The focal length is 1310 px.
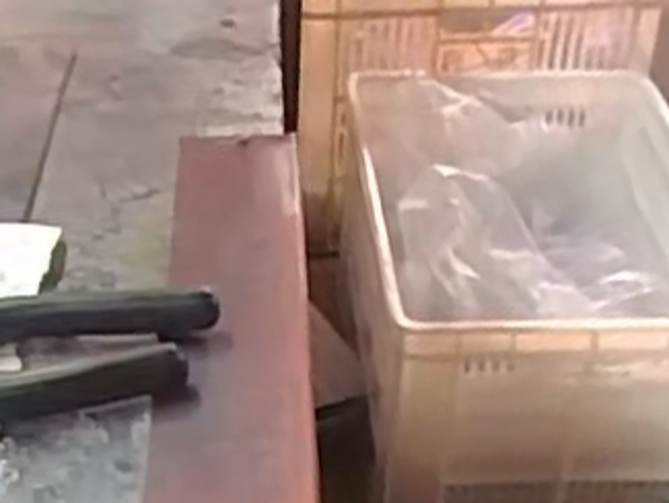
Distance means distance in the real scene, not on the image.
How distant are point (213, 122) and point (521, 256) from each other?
723 millimetres

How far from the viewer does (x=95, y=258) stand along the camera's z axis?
474 millimetres

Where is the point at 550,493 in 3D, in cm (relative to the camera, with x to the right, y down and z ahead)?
(20.4, 22.9, 123.6)

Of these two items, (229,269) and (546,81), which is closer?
(229,269)

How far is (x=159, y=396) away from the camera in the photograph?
40.5 centimetres

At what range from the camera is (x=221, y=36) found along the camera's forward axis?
63.6 centimetres

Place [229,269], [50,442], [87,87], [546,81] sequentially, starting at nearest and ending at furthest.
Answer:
[50,442]
[229,269]
[87,87]
[546,81]

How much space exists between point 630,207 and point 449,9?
0.313 m

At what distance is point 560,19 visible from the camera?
5.129 feet

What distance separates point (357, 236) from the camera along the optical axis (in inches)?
63.41

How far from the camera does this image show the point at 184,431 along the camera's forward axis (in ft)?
1.298

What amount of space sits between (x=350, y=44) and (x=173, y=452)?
1207 mm

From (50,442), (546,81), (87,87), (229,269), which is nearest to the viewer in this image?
(50,442)

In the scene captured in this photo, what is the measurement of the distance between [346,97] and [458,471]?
55.5 cm

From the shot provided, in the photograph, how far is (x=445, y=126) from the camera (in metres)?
1.334

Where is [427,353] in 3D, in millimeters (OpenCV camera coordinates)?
(79, 87, 1117)

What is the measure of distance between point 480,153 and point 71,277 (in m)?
0.967

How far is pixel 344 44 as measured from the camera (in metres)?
1.551

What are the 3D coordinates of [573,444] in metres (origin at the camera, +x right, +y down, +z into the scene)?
(0.219, 0.177, 1.206)

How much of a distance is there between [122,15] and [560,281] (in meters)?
0.680

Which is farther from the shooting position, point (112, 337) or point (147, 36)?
point (147, 36)

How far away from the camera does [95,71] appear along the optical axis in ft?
2.005

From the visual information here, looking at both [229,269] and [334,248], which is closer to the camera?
[229,269]
